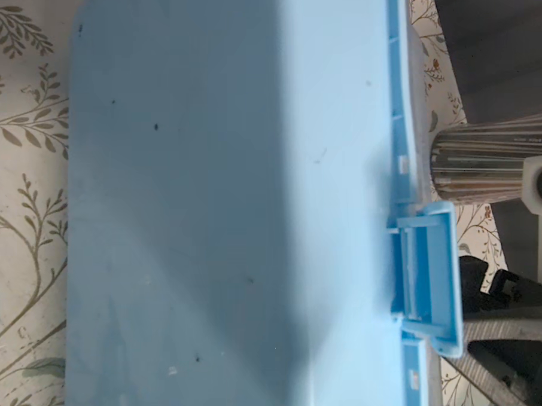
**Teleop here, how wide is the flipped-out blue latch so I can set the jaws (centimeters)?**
2.2

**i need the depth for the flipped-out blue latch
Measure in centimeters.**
14.6

